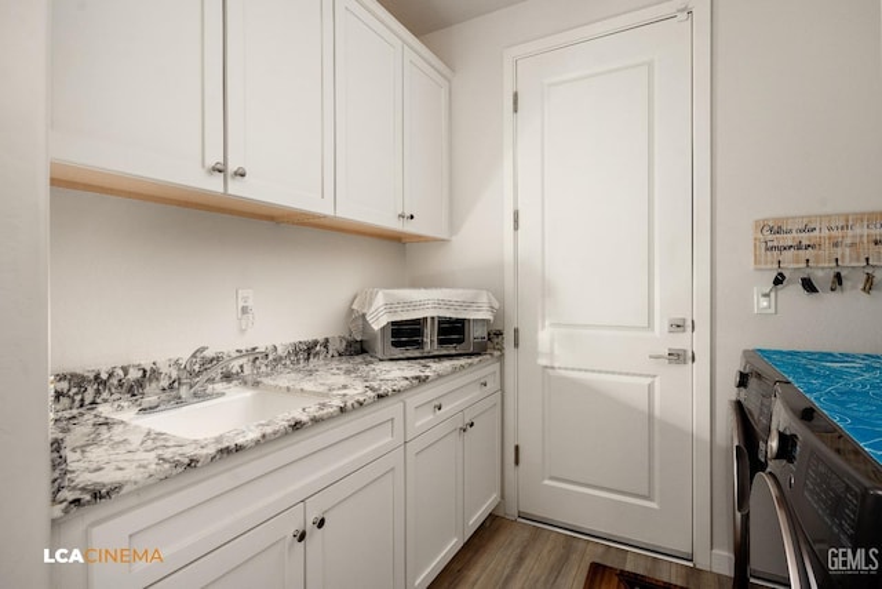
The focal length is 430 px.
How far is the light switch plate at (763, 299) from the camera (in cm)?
169.8
